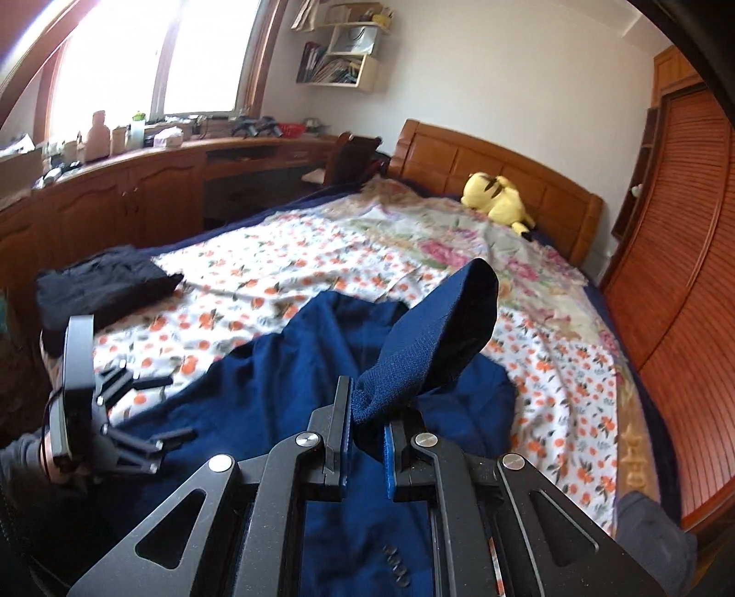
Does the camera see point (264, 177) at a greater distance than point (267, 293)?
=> Yes
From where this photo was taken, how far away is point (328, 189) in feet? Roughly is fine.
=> 4 feet
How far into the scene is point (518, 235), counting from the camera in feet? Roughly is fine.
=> 4 feet
